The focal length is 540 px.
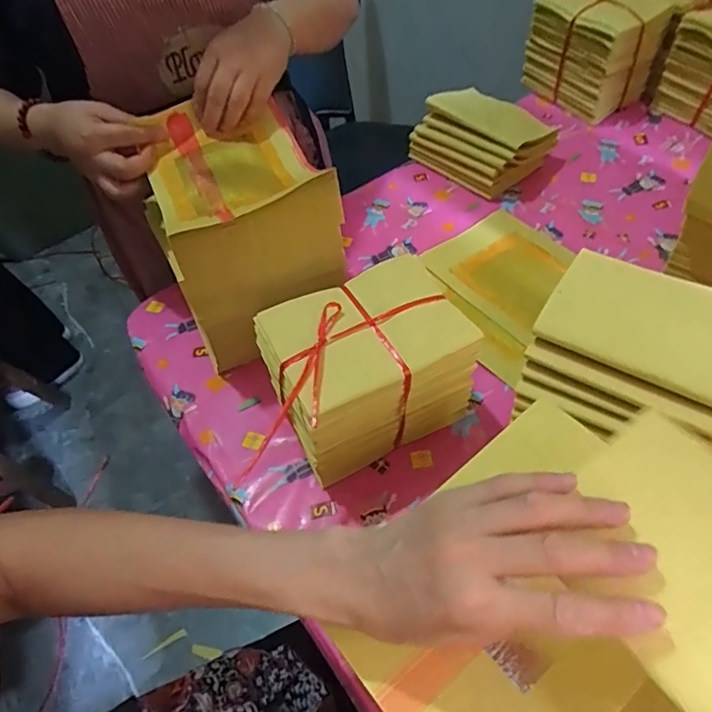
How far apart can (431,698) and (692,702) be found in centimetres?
13.5

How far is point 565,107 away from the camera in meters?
0.851

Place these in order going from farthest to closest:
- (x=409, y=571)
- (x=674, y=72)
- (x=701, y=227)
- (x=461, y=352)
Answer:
(x=674, y=72) > (x=701, y=227) > (x=461, y=352) > (x=409, y=571)

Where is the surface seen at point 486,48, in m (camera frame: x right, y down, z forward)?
(0.414, -0.975, 1.714)

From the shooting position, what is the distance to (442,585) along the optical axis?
246mm

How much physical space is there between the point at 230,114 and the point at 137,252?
472 millimetres

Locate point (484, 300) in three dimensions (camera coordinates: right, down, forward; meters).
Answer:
(0.154, -0.066, 0.644)

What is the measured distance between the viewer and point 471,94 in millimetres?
753

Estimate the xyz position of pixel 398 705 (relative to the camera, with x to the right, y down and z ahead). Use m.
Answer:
(0.024, 0.199, 0.305)

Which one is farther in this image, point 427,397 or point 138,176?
point 138,176

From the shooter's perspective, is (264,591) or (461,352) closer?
(264,591)

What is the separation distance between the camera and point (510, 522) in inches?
10.06

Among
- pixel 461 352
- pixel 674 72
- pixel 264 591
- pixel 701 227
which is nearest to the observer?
pixel 264 591

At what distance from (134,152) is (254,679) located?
1.835 ft

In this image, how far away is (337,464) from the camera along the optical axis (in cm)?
49.0

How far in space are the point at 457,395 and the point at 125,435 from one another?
1.275 metres

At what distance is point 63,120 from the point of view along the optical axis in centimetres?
58.1

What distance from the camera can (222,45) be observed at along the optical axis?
21.44 inches

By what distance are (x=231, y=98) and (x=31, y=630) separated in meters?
1.183

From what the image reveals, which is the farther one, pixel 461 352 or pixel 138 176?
pixel 138 176

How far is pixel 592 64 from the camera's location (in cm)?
76.9

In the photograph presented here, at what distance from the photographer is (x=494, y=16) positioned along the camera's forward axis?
5.431 feet

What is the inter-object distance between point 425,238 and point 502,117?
0.749 ft
